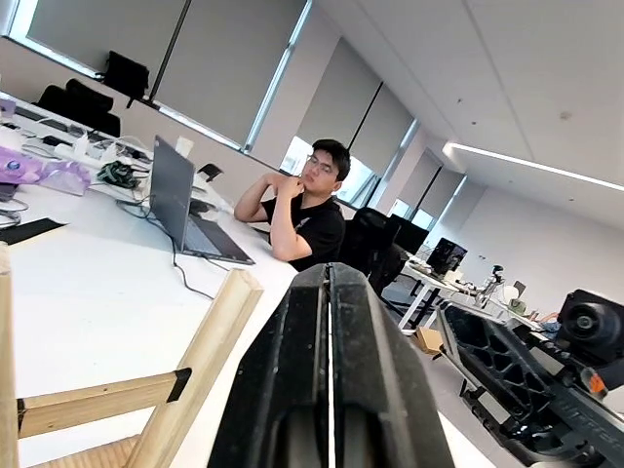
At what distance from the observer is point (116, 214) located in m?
0.779

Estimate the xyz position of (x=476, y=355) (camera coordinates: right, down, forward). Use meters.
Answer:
(0.094, 0.062, 0.180)

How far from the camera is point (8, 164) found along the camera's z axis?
59.0cm

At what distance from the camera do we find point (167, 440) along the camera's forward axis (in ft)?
0.748

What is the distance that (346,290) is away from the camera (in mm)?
73

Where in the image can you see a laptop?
(186,209)

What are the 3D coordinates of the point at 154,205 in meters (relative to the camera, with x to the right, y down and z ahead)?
(-0.473, -0.136, 0.841)

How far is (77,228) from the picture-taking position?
629 mm

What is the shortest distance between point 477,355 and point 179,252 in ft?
2.408

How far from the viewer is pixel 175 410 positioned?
225 mm

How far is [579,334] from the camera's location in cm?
18.1

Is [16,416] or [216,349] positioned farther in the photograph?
[216,349]

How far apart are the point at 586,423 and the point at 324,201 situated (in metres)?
1.149

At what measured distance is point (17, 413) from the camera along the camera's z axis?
0.137 metres

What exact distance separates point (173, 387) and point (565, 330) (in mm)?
266

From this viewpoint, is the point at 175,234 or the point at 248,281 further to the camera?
the point at 175,234

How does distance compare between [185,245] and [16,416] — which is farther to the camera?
[185,245]

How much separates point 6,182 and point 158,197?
296 millimetres
